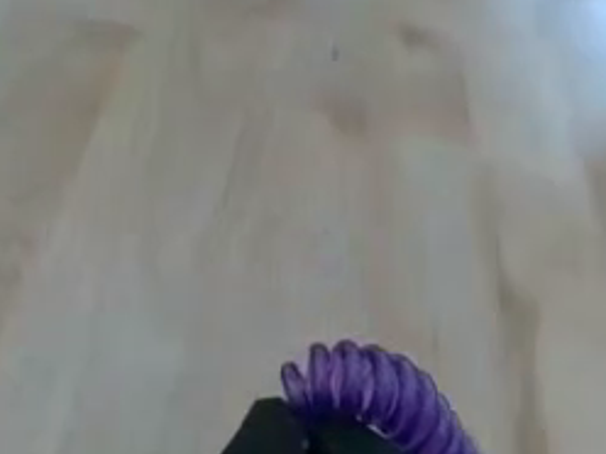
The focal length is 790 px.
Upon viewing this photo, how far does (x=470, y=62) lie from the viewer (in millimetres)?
384

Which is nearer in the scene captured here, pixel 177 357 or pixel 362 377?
pixel 362 377

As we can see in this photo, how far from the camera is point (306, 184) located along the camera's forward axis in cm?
27.8

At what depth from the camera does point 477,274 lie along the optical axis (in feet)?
0.89

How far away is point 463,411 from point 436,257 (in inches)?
2.45

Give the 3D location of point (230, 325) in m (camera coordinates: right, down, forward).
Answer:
(-0.020, 0.028, 0.219)

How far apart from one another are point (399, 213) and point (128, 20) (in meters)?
0.14

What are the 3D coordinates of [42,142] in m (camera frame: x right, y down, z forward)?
(-0.084, -0.027, 0.251)

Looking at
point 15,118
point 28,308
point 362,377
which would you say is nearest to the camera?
point 362,377

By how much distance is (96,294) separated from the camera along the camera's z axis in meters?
0.21

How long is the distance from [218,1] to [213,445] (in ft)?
0.74

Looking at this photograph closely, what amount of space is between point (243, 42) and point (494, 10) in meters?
0.17

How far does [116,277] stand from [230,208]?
0.05 metres

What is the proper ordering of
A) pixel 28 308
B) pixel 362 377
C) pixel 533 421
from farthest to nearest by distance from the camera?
1. pixel 533 421
2. pixel 28 308
3. pixel 362 377

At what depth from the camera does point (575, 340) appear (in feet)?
0.85

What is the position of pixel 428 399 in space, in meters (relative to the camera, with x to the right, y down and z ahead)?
(0.016, 0.023, 0.105)

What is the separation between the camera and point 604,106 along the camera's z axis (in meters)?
0.39

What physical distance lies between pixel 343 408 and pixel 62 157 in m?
0.18

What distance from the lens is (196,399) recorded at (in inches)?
7.78

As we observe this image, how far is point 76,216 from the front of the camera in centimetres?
23.2

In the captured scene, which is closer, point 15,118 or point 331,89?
point 15,118

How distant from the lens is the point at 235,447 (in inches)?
3.41

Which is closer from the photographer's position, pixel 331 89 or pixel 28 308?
pixel 28 308
